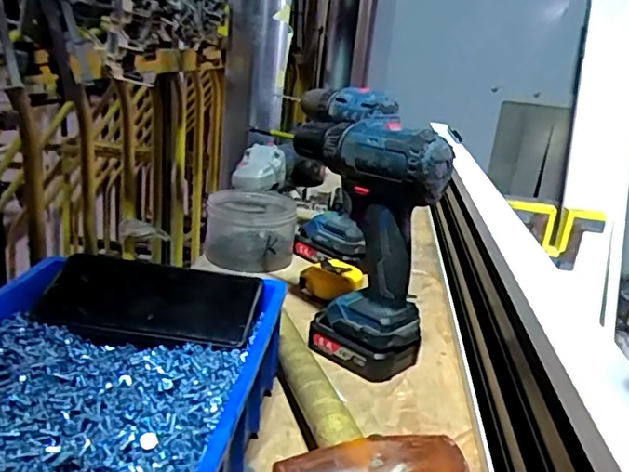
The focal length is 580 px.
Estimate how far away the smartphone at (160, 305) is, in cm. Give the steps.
Edges: (47, 287), (254, 319)
Actual span across the line of sight ≈ 15.9 cm
Span in pixels = √((254 - 47)² + (319 - 287)²) = 209 px
Depth = focal length × actual span / span in pixels = 580 × 15.9 / 209 = 44.1 cm
